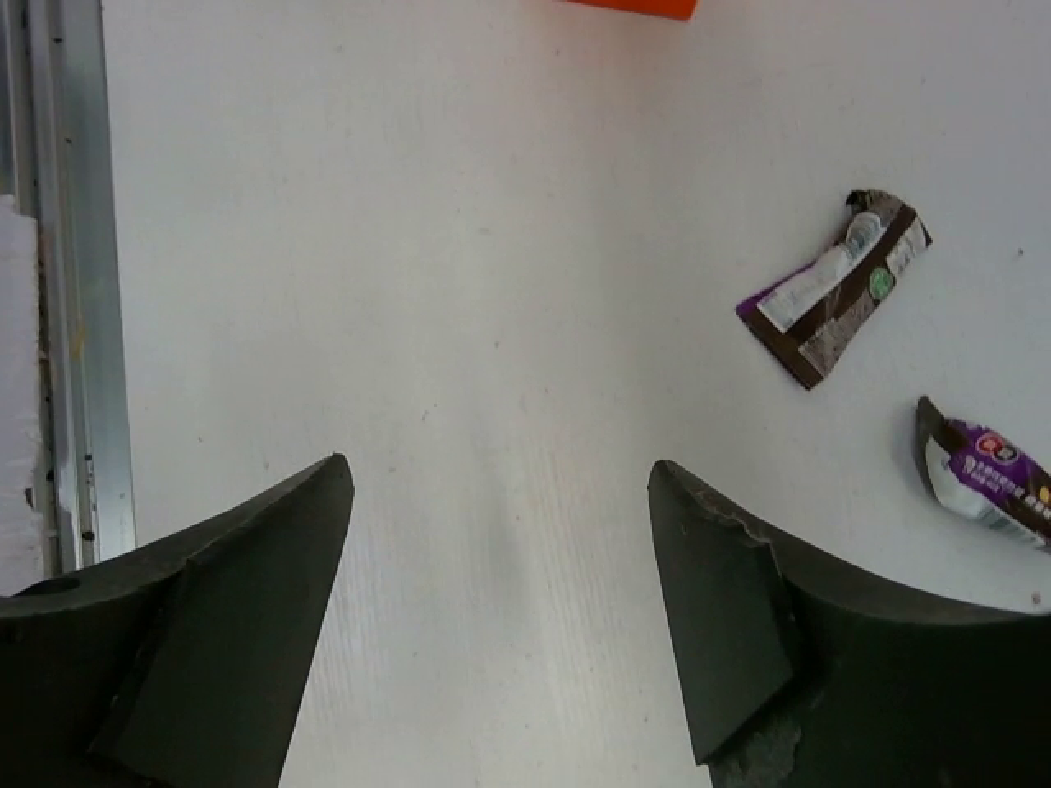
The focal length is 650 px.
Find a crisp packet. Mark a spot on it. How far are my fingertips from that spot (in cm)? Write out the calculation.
Where the fingertips would meet: at (498, 475), depth ≈ 14.9 cm
Crisp packet: at (976, 471), depth ≈ 32.9 cm
Forward = object depth − fingertip depth = 32.9 − 14.9 = 18.0 cm
Right of the fingertips ≈ 23.9 cm
Down from the fingertips ≈ 1.9 cm
Total distance = √(forward² + right² + down²) = √(18.0² + 23.9² + 1.9²) = 30.0 cm
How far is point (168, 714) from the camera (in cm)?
7.5
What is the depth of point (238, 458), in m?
0.339
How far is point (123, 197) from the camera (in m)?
0.357
